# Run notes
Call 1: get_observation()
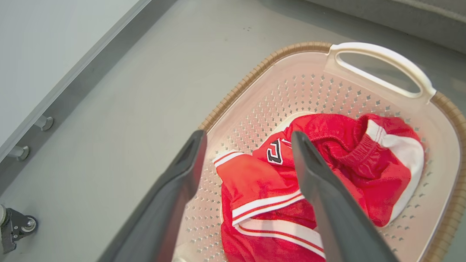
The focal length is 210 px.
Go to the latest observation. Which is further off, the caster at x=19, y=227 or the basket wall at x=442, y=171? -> The caster
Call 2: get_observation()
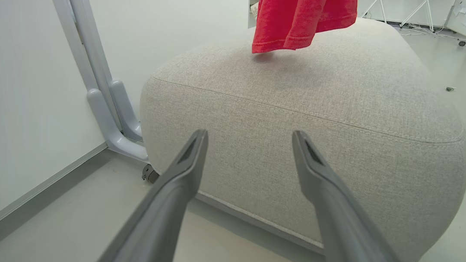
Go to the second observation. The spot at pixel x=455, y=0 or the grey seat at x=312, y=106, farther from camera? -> The spot at pixel x=455, y=0
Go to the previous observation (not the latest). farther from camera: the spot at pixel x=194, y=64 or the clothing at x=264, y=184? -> The spot at pixel x=194, y=64
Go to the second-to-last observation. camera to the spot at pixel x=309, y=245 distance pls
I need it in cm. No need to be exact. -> 25cm
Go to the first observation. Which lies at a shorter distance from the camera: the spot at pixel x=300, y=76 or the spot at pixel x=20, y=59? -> The spot at pixel x=300, y=76
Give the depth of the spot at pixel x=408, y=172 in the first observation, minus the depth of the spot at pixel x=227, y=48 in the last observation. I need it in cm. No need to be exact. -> -21cm
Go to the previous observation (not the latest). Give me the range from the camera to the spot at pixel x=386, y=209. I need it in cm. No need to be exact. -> 22cm
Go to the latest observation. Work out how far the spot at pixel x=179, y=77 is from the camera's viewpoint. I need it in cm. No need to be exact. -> 37cm
